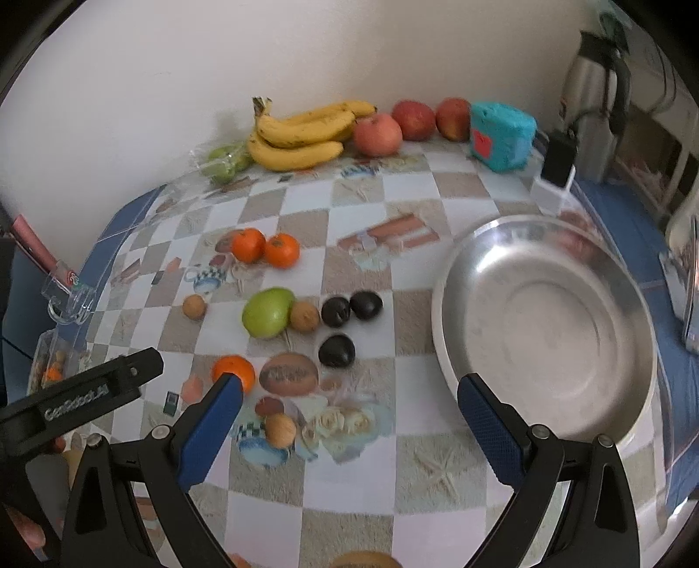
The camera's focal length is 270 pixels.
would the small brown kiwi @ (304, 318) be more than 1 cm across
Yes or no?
Yes
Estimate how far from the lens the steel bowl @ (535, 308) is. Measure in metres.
Around 0.199 m.
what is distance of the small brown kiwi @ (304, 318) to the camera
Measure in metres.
Depth: 0.215 m.
